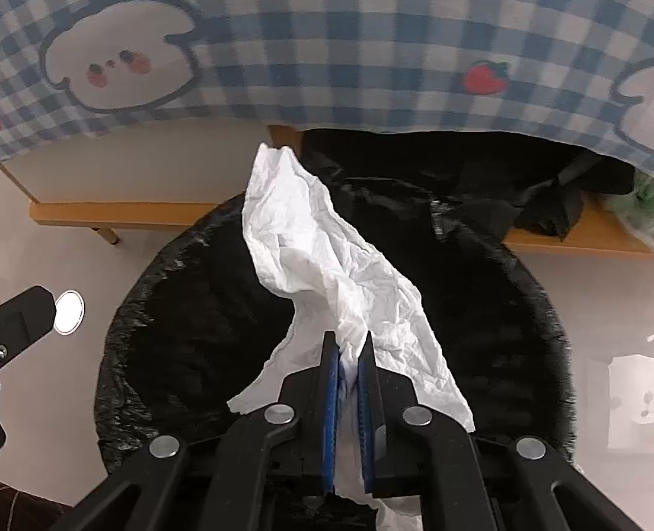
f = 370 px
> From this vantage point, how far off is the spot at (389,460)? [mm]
70
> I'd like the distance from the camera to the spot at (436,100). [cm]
16.9
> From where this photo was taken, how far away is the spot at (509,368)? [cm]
21.3
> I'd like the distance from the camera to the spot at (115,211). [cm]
36.9
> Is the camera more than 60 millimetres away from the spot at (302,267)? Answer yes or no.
yes
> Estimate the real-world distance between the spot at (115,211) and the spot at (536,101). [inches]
16.4
